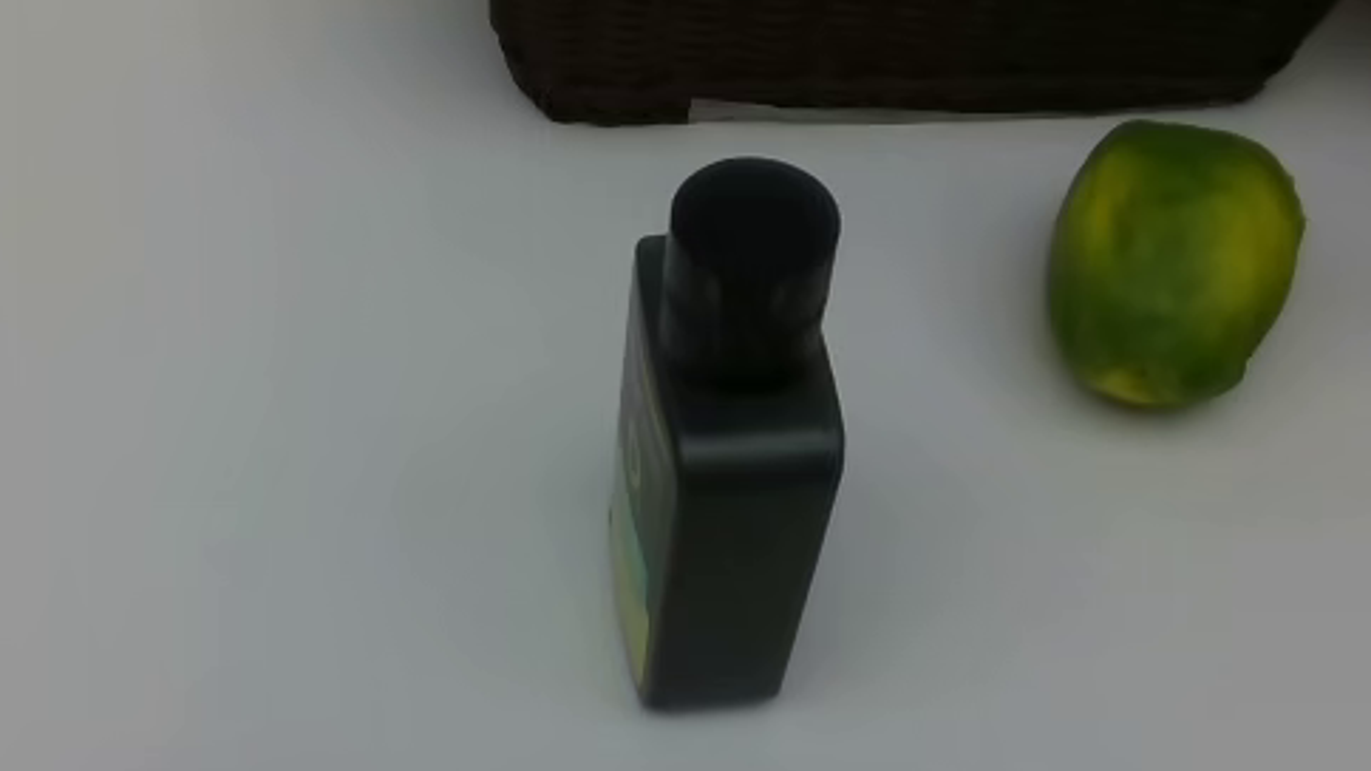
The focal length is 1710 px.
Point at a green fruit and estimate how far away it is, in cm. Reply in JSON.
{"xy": [1182, 225], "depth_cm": 43.5}
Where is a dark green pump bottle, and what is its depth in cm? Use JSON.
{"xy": [729, 409], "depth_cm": 33.5}
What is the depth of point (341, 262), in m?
0.498
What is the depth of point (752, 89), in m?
0.519
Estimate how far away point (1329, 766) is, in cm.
40.6
